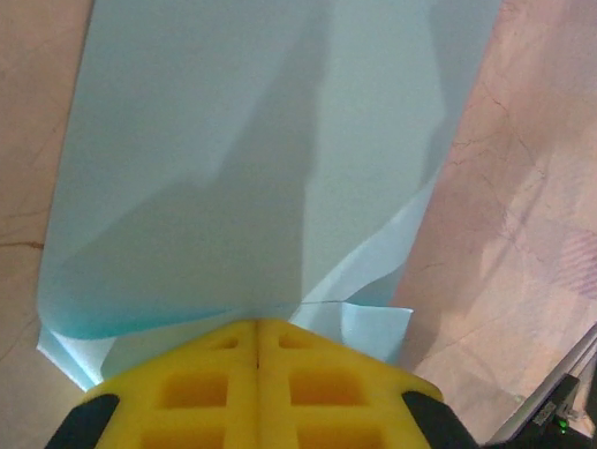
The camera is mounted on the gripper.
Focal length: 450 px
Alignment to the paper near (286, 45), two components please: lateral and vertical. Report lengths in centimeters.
right by 1 cm / up by 6 cm
